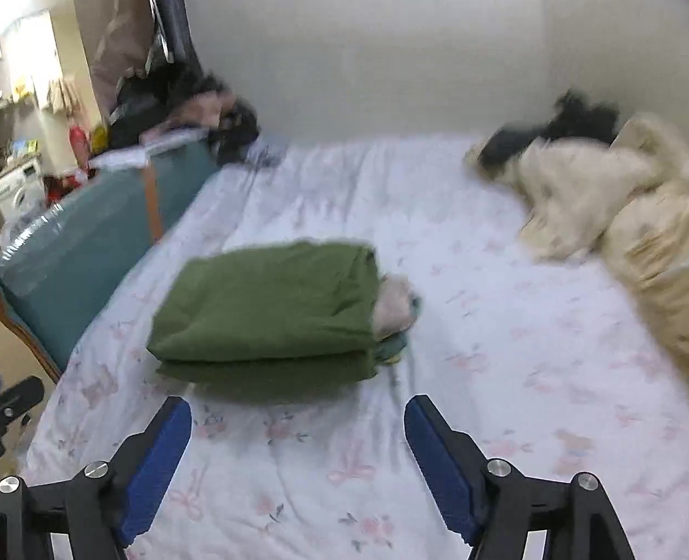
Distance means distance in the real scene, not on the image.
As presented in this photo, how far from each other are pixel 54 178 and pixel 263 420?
753mm

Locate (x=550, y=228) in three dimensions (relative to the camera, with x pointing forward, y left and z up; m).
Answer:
(0.593, -0.422, 0.113)

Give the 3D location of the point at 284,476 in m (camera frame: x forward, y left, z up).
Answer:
(0.293, 0.055, -0.195)

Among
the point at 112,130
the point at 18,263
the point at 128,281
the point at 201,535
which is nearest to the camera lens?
the point at 201,535

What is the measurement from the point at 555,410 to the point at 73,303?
2.249 ft

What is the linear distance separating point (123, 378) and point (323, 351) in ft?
0.966

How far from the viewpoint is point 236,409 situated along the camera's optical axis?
14.02 inches

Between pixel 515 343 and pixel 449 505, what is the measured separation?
1.237 feet

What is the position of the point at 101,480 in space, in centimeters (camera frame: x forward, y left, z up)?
(5.4, 5.7, -4.8)

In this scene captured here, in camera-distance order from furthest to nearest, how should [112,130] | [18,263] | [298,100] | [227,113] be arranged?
[298,100] > [227,113] > [112,130] > [18,263]

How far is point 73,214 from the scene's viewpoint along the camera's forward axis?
41.6 centimetres

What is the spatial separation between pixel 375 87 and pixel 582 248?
103.7 centimetres

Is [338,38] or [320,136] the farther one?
[320,136]

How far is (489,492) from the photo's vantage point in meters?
0.065

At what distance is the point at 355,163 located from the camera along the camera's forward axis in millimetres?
1040

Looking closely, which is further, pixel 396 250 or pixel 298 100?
pixel 298 100

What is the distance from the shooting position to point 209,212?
812mm

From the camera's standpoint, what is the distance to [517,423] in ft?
1.021

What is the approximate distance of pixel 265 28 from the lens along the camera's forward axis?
41.47 inches

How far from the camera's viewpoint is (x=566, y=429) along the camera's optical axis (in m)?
0.292

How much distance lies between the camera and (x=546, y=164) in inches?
27.98

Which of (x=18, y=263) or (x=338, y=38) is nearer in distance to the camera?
(x=18, y=263)

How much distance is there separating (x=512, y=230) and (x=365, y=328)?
1.649ft
